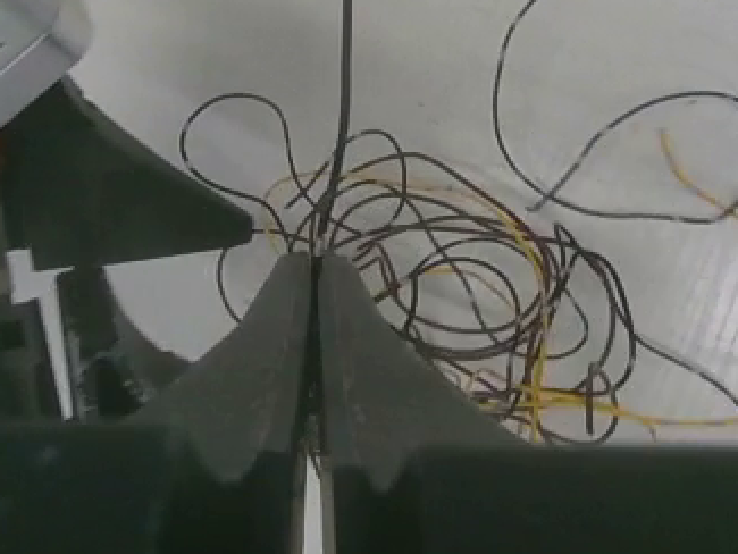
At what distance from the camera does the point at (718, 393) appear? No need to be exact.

32 centimeters

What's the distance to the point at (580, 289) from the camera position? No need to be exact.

33 centimeters

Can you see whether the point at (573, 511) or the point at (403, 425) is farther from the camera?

The point at (403, 425)

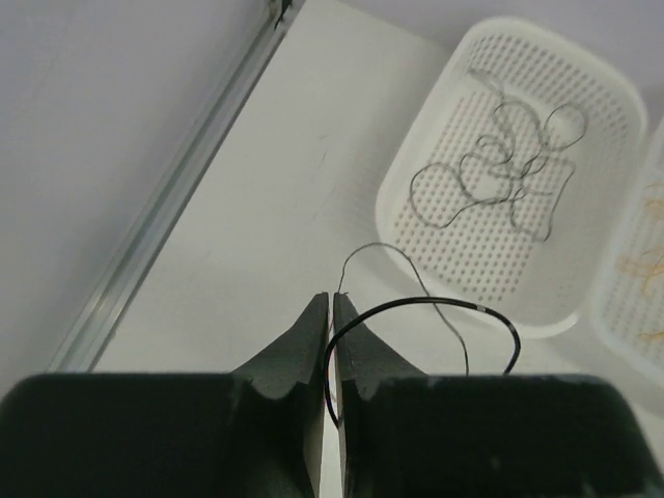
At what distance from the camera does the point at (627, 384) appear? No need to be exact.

48 centimeters

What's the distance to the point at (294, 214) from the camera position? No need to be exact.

48 centimeters

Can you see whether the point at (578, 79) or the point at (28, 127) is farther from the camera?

The point at (578, 79)

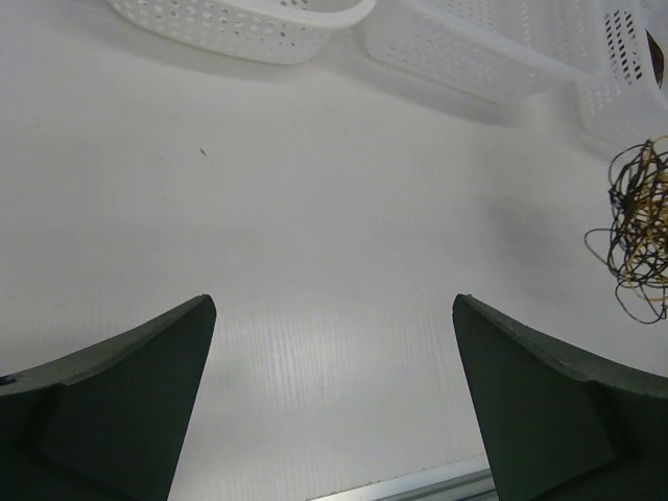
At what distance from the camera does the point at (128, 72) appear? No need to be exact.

32 centimeters

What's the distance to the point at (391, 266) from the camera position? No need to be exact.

37 centimeters

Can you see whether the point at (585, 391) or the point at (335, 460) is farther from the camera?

The point at (335, 460)

